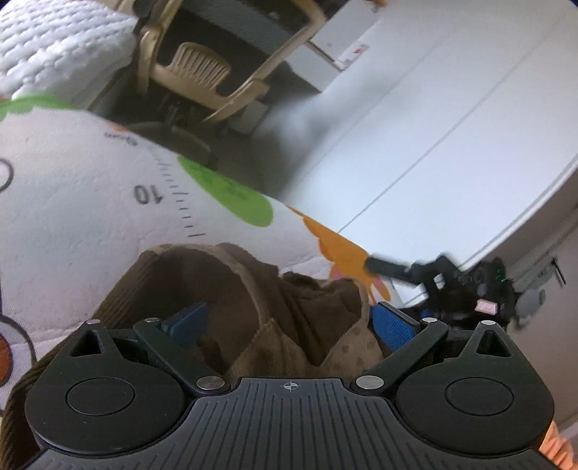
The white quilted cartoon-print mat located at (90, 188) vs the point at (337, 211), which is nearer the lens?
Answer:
the white quilted cartoon-print mat located at (90, 188)
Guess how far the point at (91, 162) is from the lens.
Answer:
about 19 centimeters
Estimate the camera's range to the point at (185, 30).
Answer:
about 64 centimeters
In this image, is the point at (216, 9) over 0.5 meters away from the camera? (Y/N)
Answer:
Y
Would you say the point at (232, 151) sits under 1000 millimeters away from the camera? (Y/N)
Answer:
N
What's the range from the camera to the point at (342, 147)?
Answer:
about 110 centimeters
